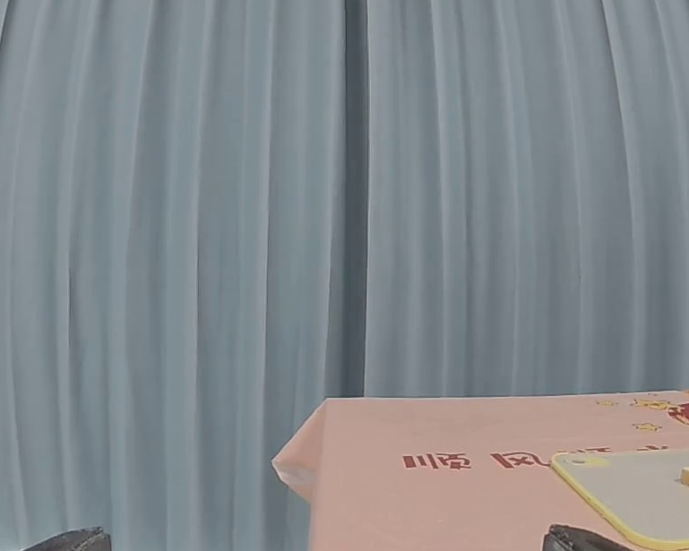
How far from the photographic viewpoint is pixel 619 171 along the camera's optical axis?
130.3 centimetres

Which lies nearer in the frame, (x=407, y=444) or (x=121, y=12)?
(x=407, y=444)

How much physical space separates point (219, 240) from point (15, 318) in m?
0.693

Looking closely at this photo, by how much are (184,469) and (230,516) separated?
0.200 metres

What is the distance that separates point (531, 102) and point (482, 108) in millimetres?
159

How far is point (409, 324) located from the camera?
1.242m

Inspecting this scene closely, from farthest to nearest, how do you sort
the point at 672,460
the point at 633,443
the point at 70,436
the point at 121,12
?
the point at 121,12 > the point at 70,436 > the point at 633,443 > the point at 672,460

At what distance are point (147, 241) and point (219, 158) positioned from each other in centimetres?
31.5

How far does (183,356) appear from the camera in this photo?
4.040ft

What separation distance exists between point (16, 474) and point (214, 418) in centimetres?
69.3

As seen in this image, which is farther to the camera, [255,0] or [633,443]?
[255,0]

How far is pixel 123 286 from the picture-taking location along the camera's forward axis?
4.043 ft

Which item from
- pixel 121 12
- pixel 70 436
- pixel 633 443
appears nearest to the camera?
pixel 633 443

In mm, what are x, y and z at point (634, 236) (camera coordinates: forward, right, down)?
(1282, 865, -125)

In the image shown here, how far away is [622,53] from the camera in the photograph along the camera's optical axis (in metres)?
1.329

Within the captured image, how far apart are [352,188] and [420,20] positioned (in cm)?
57.4

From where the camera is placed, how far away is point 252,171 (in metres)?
1.256

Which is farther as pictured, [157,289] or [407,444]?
[157,289]

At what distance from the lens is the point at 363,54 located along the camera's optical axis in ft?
4.245

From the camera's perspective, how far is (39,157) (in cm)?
125.9

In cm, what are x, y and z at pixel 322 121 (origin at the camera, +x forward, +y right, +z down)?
(126.8, -5.8, -42.6)

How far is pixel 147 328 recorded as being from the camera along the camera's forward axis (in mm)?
1258

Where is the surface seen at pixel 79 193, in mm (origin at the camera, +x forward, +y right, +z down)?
(1255, -780, -254)
